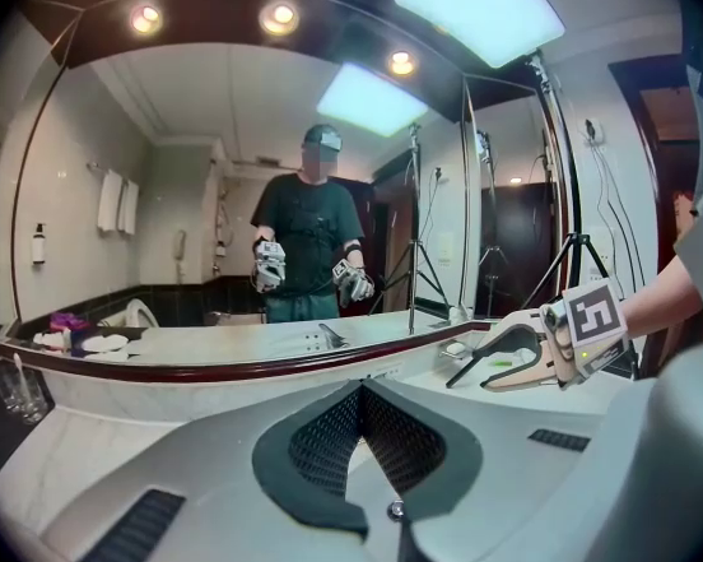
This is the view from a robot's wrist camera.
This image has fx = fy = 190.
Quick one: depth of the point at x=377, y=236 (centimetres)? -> 212.3 cm
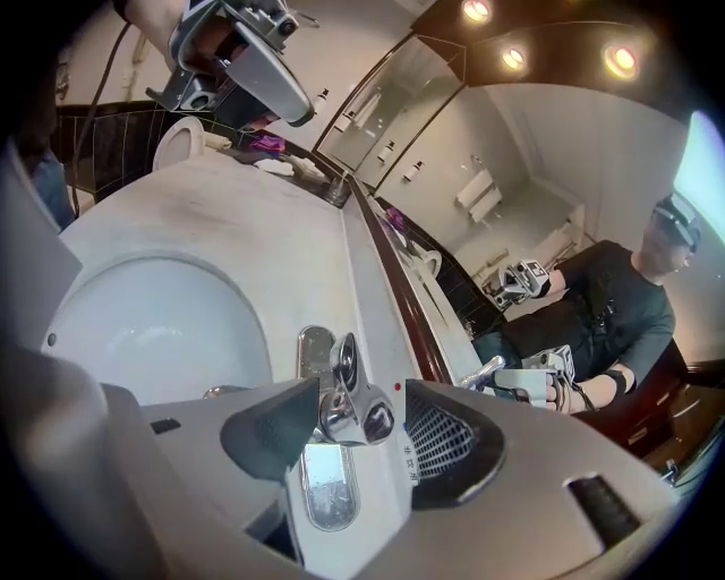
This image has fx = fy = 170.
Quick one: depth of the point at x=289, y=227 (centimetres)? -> 41.0 cm
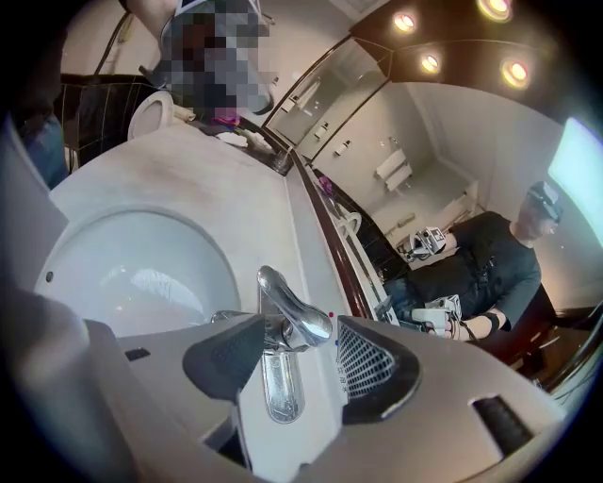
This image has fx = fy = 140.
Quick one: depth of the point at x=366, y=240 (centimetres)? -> 180.3 cm
